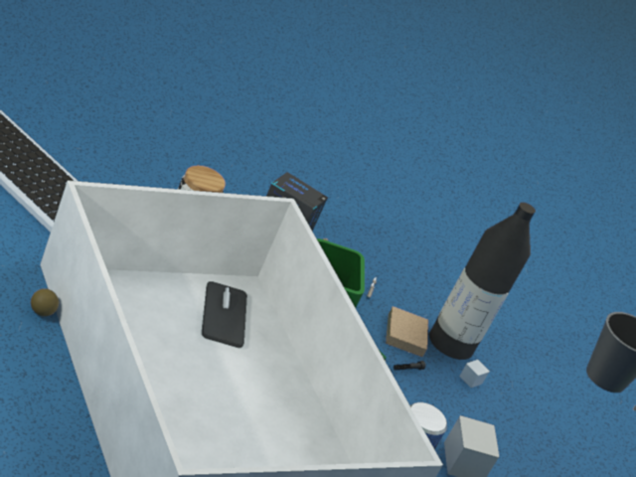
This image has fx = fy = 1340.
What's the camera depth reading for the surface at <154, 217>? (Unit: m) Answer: 2.17 meters
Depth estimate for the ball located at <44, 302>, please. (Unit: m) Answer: 2.04 meters
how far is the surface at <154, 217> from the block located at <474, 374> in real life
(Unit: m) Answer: 0.62 meters
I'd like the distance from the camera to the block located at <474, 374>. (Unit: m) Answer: 2.31 meters
